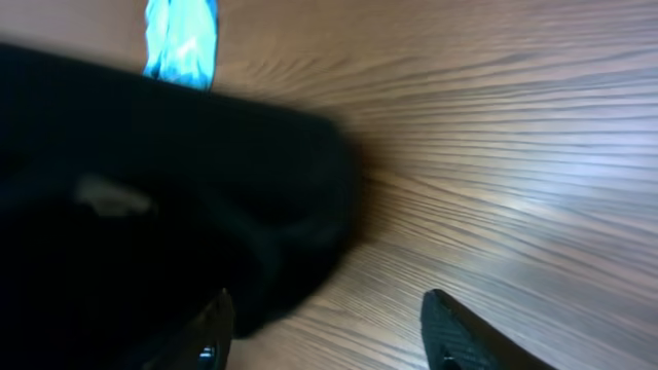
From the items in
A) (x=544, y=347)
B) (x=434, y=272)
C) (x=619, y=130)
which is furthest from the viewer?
(x=434, y=272)

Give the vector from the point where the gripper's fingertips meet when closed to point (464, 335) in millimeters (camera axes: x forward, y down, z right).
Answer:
(-28, -4, 28)

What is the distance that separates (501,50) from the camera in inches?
11.33

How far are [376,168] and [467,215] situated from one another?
0.104 m

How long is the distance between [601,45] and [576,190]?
0.109m

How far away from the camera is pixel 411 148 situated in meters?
0.335

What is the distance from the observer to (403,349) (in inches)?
13.06

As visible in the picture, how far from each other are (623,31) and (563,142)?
0.085 meters

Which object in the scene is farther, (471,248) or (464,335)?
(471,248)

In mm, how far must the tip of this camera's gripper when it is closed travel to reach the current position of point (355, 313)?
296

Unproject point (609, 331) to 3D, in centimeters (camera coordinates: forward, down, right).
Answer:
(23.6, 10.6, 20.2)

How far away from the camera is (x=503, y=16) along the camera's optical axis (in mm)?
288

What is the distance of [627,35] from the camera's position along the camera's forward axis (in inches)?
9.33

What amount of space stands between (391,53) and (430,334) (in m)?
0.323

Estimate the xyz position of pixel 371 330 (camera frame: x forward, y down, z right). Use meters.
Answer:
(0.355, 0.157, 0.049)

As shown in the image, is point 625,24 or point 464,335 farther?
point 625,24

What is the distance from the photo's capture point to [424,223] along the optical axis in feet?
1.062

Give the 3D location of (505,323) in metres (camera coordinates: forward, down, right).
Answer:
(0.277, 0.117, 0.150)

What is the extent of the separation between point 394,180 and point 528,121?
0.130 metres

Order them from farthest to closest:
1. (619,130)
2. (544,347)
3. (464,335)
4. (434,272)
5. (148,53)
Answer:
(148,53)
(434,272)
(544,347)
(619,130)
(464,335)

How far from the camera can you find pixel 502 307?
0.916ft

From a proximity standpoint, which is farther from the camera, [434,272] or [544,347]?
[434,272]

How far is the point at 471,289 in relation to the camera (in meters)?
0.295

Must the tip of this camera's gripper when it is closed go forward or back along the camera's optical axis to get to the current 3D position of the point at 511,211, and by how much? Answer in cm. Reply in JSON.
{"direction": "forward", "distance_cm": 18.3}

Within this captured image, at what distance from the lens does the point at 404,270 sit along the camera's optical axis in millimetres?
335

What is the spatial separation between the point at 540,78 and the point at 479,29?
72 millimetres

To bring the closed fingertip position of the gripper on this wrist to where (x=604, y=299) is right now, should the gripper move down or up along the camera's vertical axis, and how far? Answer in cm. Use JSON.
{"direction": "down", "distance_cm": 4.9}
